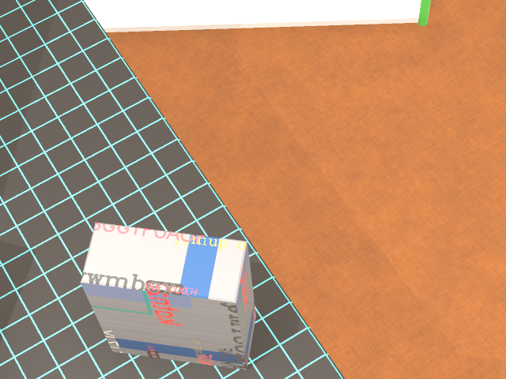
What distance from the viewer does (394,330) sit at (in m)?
1.487

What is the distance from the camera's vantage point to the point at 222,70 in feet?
5.598

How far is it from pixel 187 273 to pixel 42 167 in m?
0.171

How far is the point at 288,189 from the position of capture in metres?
1.599

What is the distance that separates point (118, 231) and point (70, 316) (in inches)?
3.92

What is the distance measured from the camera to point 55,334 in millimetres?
567

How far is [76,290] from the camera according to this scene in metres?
0.578

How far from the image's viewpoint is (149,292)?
0.478 meters

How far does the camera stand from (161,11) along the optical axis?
175.3cm

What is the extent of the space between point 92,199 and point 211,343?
0.126 m

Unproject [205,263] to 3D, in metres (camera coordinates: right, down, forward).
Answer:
(-0.021, 0.033, 0.481)

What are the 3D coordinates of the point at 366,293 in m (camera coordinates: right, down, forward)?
(0.159, 0.145, 1.515)

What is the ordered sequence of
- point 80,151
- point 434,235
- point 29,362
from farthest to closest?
point 434,235 → point 80,151 → point 29,362

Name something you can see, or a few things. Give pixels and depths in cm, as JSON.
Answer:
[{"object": "box", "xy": [171, 294], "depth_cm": 47.7}]

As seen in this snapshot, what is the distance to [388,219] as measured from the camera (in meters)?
1.568

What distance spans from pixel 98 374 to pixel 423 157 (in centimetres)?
112.0

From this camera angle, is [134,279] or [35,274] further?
[35,274]

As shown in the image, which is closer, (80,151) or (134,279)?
(134,279)
